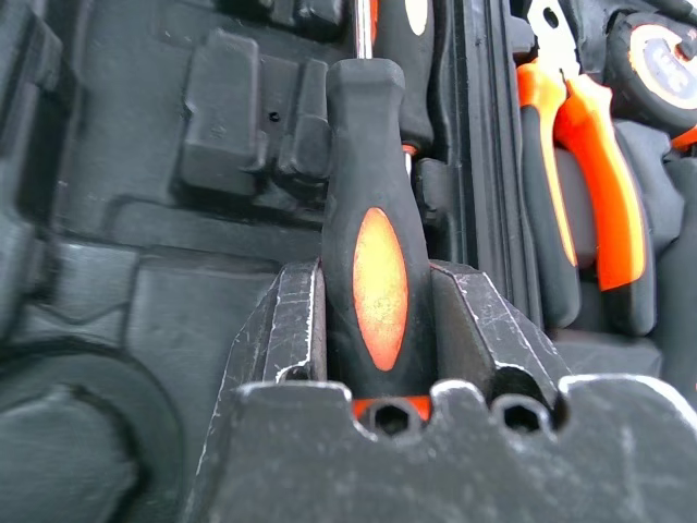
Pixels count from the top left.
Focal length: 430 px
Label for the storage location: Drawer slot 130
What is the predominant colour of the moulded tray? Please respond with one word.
Black
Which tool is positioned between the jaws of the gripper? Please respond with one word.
Screwdriver
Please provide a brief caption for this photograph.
Robot gripper above an open toolbox
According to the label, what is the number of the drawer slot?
Slot 130
whether the screwdriver seen at <365, 263> is farther from the viewer than the point at <268, 149>
no
